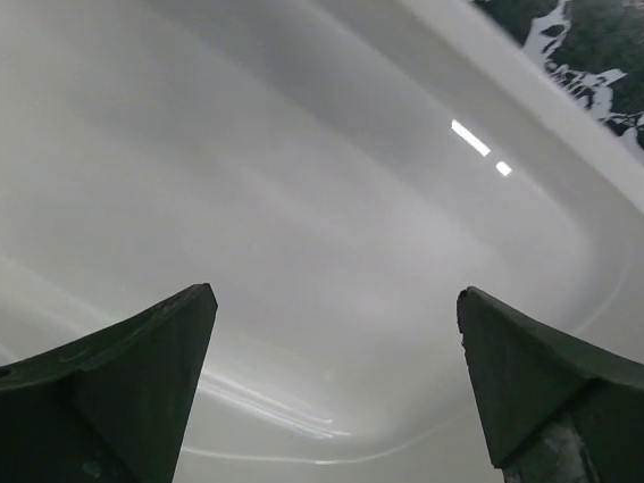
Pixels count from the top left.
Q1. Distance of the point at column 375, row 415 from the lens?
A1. 29.3 centimetres

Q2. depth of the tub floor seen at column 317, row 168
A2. 19.6 centimetres

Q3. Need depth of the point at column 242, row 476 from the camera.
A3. 29.4 centimetres

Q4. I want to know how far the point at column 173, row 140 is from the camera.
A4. 19.4 centimetres

